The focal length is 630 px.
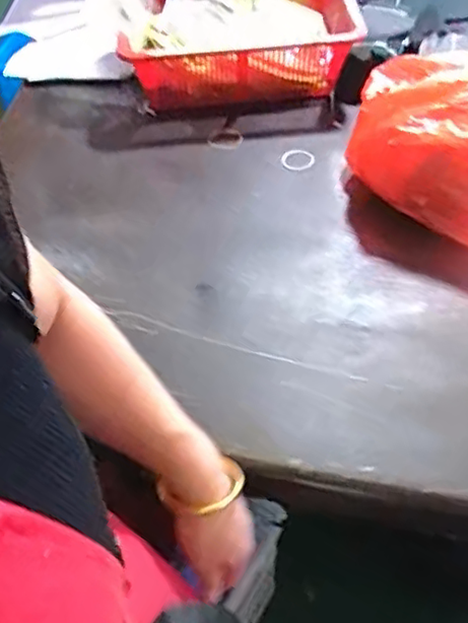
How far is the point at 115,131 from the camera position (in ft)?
3.47

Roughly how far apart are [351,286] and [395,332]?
0.08m

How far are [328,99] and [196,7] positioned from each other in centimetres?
31.2

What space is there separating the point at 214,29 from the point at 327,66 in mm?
233

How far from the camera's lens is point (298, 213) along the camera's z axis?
906 millimetres

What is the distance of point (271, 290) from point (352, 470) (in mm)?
258

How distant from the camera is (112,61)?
112.3cm

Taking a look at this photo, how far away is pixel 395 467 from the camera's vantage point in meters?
0.64

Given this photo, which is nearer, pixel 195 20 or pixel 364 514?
pixel 364 514

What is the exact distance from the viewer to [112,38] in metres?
1.08

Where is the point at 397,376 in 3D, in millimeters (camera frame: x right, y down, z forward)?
(183, 73, 717)

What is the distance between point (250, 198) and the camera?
92.7 cm

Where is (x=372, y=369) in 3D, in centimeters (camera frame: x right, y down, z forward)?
(15.6, 6.6, 72.4)

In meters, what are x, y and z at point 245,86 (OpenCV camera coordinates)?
(0.019, -0.382, 1.067)

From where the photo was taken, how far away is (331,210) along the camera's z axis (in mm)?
928

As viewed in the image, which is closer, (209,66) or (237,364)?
(237,364)

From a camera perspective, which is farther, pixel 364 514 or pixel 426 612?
pixel 426 612

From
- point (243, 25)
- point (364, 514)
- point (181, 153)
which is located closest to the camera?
point (364, 514)

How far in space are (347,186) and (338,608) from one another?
800mm

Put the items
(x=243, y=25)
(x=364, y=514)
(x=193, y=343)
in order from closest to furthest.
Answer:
(x=364, y=514), (x=193, y=343), (x=243, y=25)

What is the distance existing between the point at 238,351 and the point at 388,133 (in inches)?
13.80

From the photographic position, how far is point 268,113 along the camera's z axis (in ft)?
3.51

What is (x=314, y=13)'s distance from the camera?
1.16m
